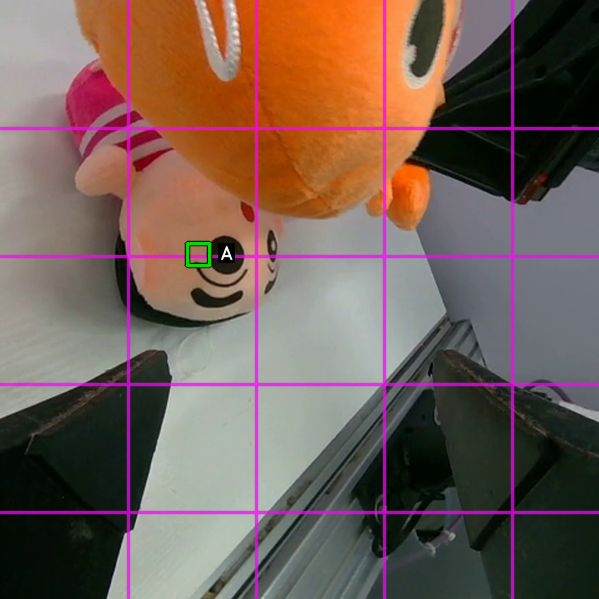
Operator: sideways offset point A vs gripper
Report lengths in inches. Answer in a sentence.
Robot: The side-to-side move that centers the gripper on point A is 2.2 inches to the left.
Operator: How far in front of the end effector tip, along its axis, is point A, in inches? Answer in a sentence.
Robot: Along where the gripper points, the separation between its tips and point A is 4.0 inches.
